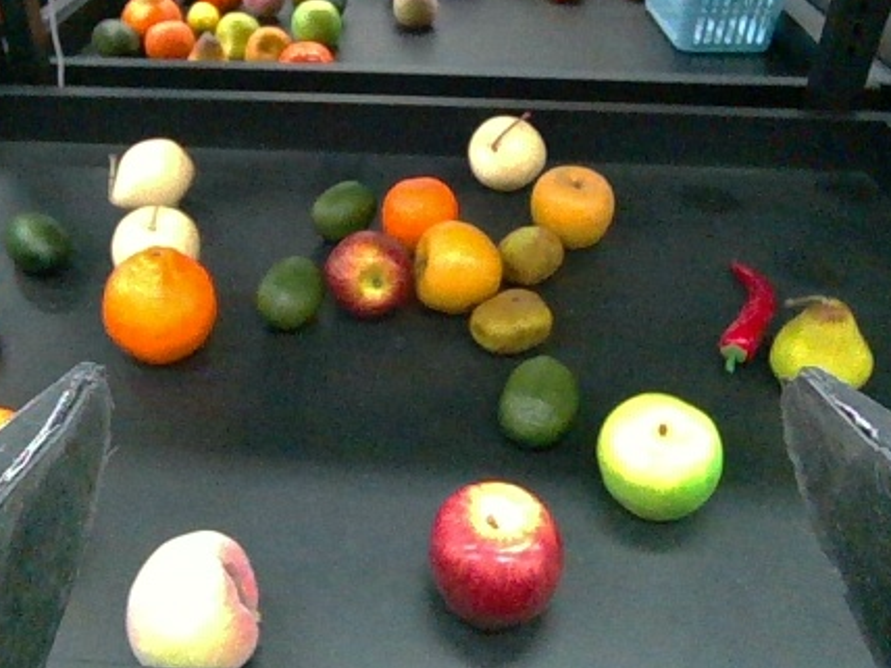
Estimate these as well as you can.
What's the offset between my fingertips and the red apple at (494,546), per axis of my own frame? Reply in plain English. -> 2.5 inches right, 13.6 inches down and 9.8 inches forward in the hand's frame.
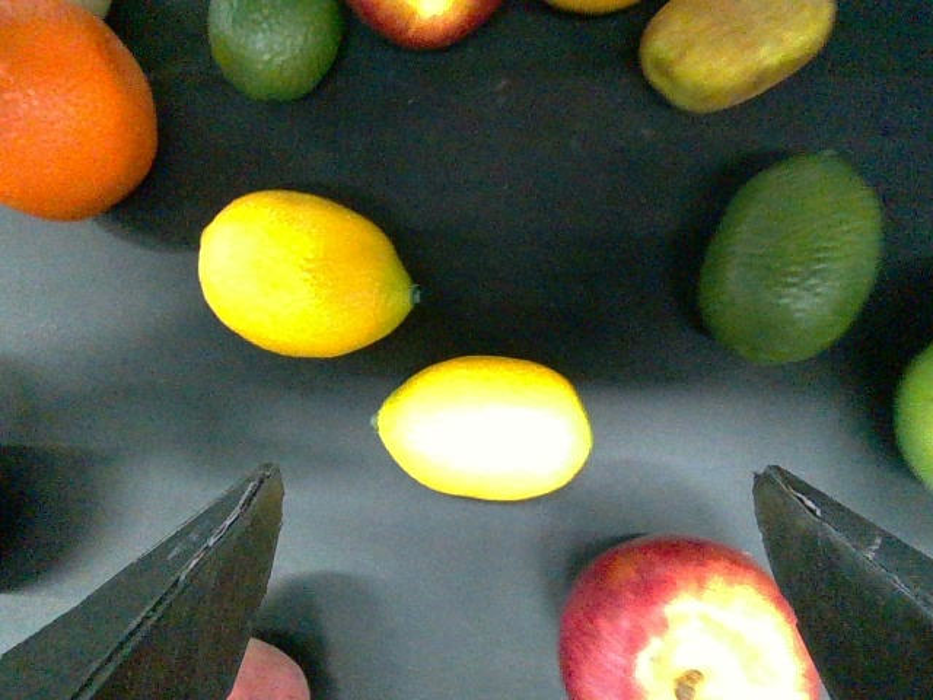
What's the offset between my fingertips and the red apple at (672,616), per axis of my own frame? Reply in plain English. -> 2.2 inches right, 3.5 inches down and 1.5 inches forward in the hand's frame.
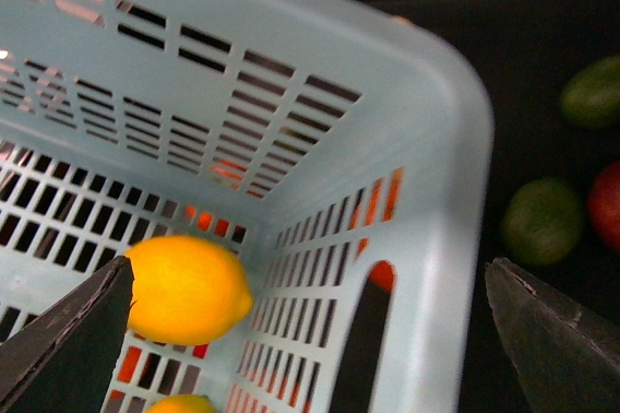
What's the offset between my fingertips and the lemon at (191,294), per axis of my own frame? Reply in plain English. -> 2.1 inches left, 4.2 inches down and 3.9 inches forward in the hand's frame.
